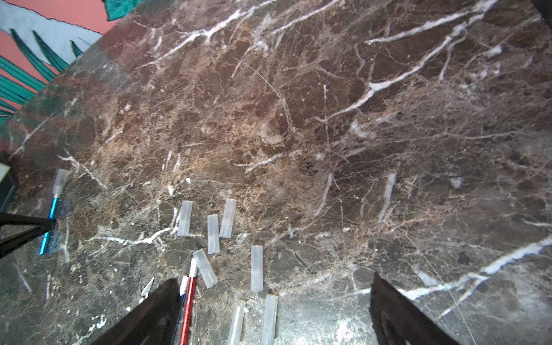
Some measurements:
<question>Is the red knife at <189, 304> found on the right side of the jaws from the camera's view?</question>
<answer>no</answer>
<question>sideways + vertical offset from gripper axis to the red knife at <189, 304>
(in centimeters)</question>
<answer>9.9 centimeters to the left, 13.5 centimeters down</answer>
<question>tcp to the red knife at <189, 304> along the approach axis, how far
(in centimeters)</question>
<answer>7.6 centimeters</answer>
